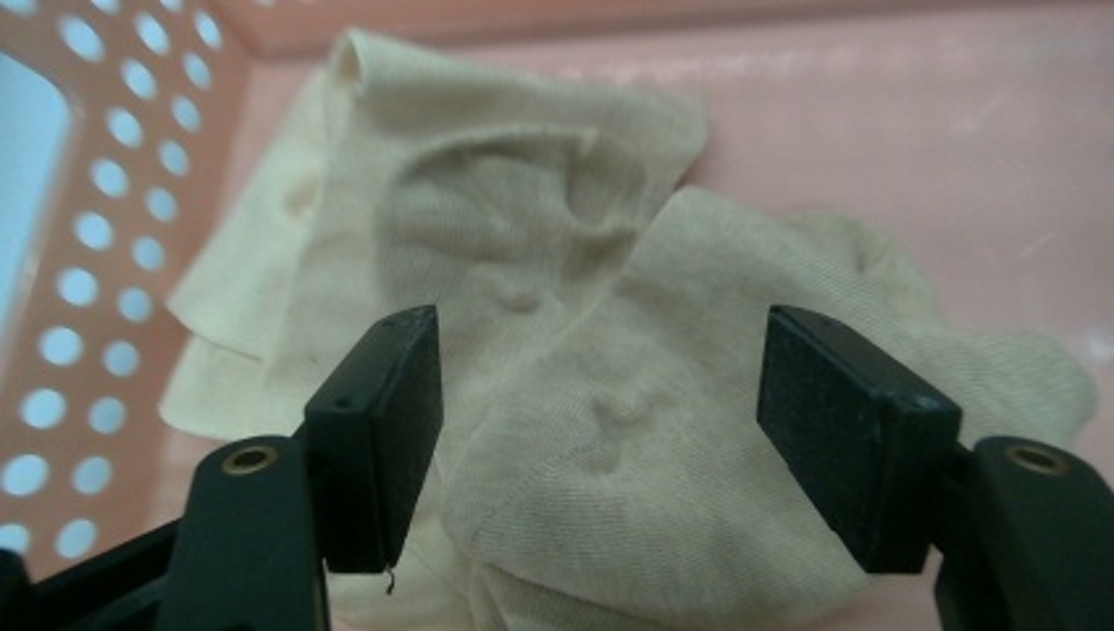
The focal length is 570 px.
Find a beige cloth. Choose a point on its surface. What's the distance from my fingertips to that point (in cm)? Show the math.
Where the fingertips would meet: at (600, 348), depth: about 11.2 cm
Beige cloth: at (461, 185), depth: about 13.3 cm
Ahead = object depth - fingertip depth = 13.3 - 11.2 = 2.1 cm
Right of the fingertips: about -3.1 cm
Down from the fingertips: about -3.7 cm
Straight-line distance = sqrt(ahead^2 + right^2 + down^2) = sqrt(2.1^2 + (-3.1)^2 + (-3.7)^2) = 5.3 cm
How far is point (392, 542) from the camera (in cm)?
7.2
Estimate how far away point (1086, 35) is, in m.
0.151
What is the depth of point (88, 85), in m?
0.144
